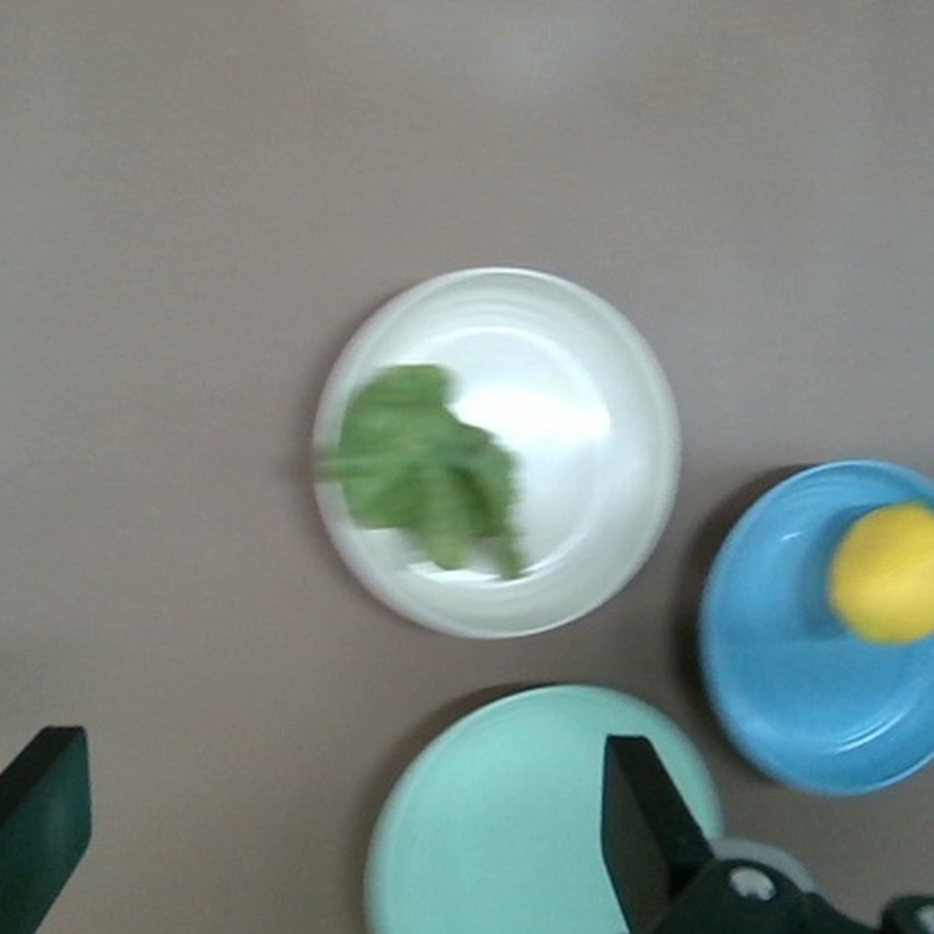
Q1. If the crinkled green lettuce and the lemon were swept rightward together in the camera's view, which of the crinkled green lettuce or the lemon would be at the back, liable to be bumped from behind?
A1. the crinkled green lettuce

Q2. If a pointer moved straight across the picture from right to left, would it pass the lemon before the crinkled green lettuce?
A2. yes

